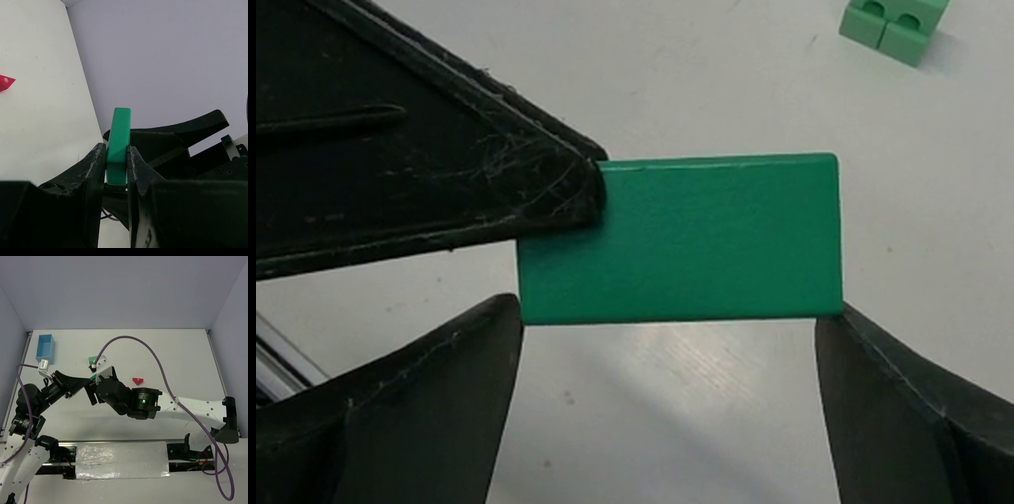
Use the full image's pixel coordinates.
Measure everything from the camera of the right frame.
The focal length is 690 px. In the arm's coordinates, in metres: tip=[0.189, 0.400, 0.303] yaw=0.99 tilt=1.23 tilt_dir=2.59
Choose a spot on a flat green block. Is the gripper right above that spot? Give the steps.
Flat green block: pixel (677, 240)
Going straight down, the gripper lands at: (664, 314)
Offset right in the image ~ 0.005 m
Offset up in the image ~ 0.007 m
Image right, in the arm's axes = (cos(yaw), sin(yaw)) = (cos(0.99), sin(0.99)) = (0.549, 0.836)
Image up, in the arm's axes = (-sin(yaw), cos(yaw)) = (-0.836, 0.549)
Move = offset right * image right + offset up * image up = 0.005 * (0.549, 0.836) + 0.007 * (-0.836, 0.549) = (-0.003, 0.008) m
New position = tip + move = (0.189, 0.400) + (-0.003, 0.008) = (0.186, 0.408) m
Distance to move = sqrt((-0.003)**2 + 0.008**2) = 0.009 m
Lined up (within 0.02 m)? 0.009 < 0.02, so yes
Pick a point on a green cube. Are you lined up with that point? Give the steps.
Green cube: pixel (899, 4)
Going straight down, the gripper lands at: (664, 314)
Offset right in the image ~ 0.120 m
Offset up in the image ~ 0.257 m
Image right, in the arm's axes = (cos(yaw), sin(yaw)) = (cos(0.99), sin(0.99)) = (0.549, 0.836)
Image up, in the arm's axes = (-sin(yaw), cos(yaw)) = (-0.836, 0.549)
Move = offset right * image right + offset up * image up = 0.120 * (0.549, 0.836) + 0.257 * (-0.836, 0.549) = (-0.149, 0.241) m
New position = tip + move = (0.189, 0.400) + (-0.149, 0.241) = (0.040, 0.641) m
Distance to move = sqrt((-0.149)**2 + 0.241**2) = 0.283 m
Lined up (within 0.02 m)? 0.283 >= 0.02, so no
